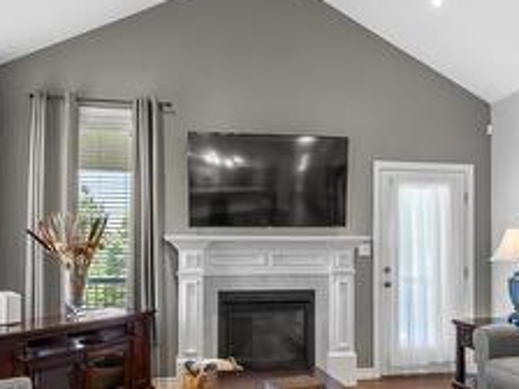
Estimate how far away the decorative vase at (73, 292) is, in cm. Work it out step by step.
Opposite edges: (75, 268), (72, 317)
True size ≈ 38.3 cm
Size in the image = sqrt((75 - 72)^2 + (317 - 268)^2) = 49 px
Focal length ≈ 580 px
Depth = focal length * true size / size in the image = 580 * 38.3 / 49 = 453.3 cm
